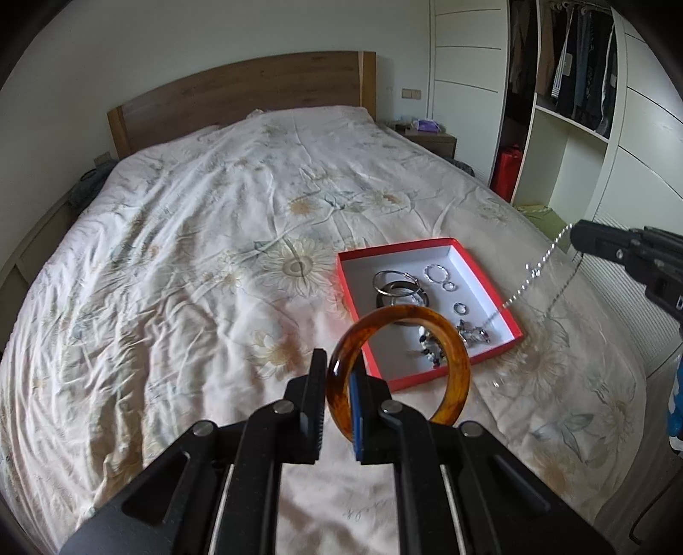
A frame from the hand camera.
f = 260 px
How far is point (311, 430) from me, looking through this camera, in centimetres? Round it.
Point (311, 430) sits about 7 centimetres away.

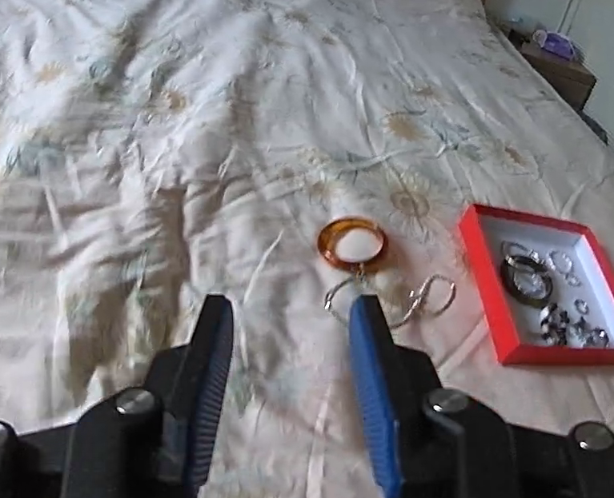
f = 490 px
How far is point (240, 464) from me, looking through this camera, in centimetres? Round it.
Point (240, 464) sits about 34 centimetres away.

